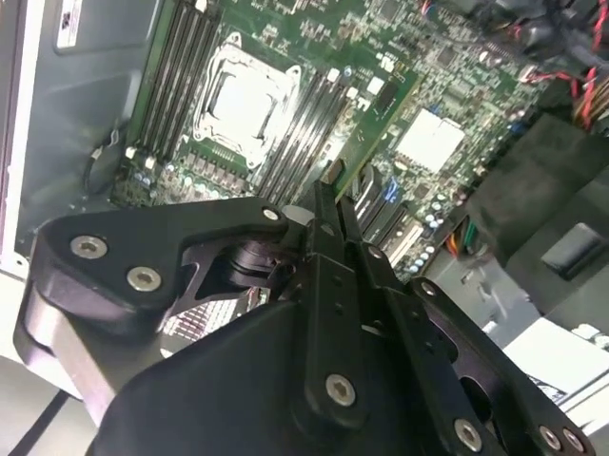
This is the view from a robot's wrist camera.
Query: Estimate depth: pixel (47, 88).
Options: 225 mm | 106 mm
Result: 225 mm
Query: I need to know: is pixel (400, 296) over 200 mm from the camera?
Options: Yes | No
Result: No
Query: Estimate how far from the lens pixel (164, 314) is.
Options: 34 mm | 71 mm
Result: 71 mm
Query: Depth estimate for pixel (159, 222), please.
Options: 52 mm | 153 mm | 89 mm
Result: 89 mm
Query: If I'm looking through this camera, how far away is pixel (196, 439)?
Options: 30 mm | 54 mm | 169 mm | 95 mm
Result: 54 mm
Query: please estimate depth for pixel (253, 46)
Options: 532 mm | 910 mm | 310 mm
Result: 310 mm
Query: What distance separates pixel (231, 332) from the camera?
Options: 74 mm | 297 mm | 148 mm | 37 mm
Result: 74 mm
